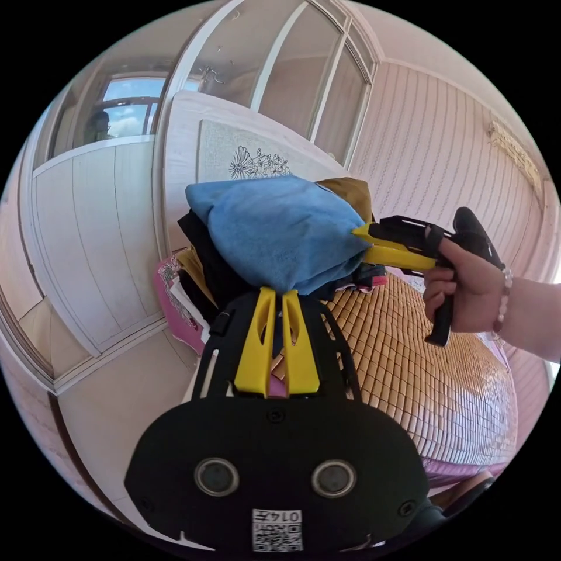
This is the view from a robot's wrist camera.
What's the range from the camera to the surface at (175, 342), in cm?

88.5 centimetres.

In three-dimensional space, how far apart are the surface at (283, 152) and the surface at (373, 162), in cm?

Looks like 173.4 centimetres.

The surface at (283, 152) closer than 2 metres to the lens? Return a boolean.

true

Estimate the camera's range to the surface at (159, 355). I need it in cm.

Estimated at 79.4 centimetres.

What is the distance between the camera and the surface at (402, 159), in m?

I'd say 1.403 metres.

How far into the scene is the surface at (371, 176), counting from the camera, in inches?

About 69.1 inches from the camera.

